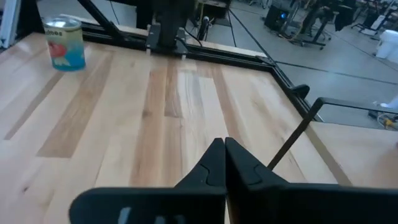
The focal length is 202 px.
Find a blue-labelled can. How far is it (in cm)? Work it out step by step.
Location: (64, 43)
Endpoints: (61, 15), (69, 71)
Apparent span = sqrt((69 - 61)^2 + (71 - 15)^2) = 57 px
Actual span: about 11.8 cm
Distance = focal length * actual span / apparent span = 202 * 11.8 / 57 = 41.8 cm
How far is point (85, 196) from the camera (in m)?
0.035
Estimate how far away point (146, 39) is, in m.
0.652
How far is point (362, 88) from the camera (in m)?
3.163
